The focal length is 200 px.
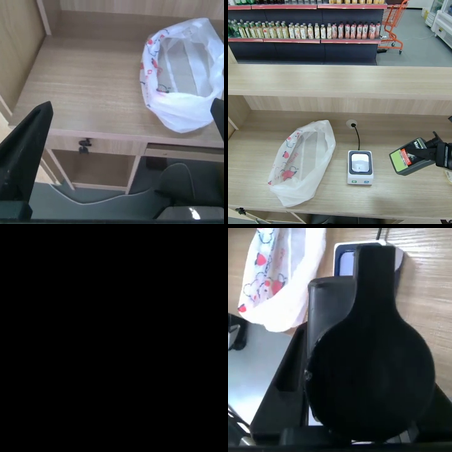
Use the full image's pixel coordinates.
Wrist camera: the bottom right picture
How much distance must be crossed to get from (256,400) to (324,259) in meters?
1.93

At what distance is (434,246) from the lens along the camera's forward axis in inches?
12.03

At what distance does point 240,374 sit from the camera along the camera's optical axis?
2.19 meters

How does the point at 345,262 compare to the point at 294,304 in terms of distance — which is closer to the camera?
the point at 345,262

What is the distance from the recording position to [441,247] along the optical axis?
30.0 cm

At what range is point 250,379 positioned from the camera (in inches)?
81.26

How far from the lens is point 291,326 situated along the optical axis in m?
0.46

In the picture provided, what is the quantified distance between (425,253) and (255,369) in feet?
6.59

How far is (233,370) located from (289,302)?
7.341 ft

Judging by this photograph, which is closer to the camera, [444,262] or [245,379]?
[444,262]

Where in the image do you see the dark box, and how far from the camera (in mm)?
[346, 264], 322 mm

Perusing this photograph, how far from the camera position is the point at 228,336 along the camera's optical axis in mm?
1868

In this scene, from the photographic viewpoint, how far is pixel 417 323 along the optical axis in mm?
325

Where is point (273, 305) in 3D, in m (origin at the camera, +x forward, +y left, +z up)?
(0.409, 0.137, 0.071)

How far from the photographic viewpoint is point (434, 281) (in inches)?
12.13

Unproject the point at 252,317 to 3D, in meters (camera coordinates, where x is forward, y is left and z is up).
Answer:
(0.439, 0.196, 0.049)

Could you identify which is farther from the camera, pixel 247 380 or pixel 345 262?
pixel 247 380

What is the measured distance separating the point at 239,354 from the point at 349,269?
87.26 inches
